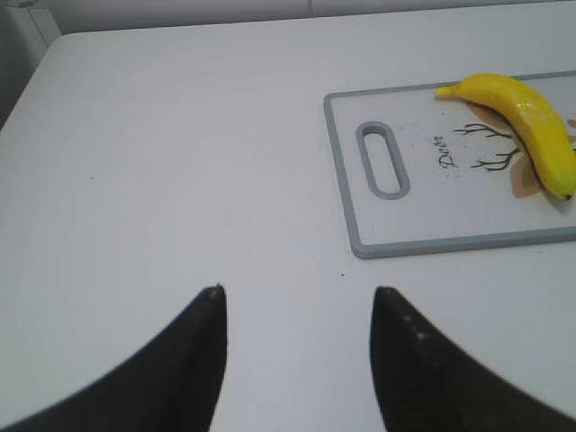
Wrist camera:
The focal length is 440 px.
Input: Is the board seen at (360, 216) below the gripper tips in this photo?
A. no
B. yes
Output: A
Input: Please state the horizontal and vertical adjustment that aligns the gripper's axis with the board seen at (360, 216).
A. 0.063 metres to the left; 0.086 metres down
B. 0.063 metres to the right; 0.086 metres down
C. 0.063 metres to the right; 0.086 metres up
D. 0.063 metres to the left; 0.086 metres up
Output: B
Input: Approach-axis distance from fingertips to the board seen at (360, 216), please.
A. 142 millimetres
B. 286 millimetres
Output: B
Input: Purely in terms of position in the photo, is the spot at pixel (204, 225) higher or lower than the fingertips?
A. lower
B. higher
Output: B
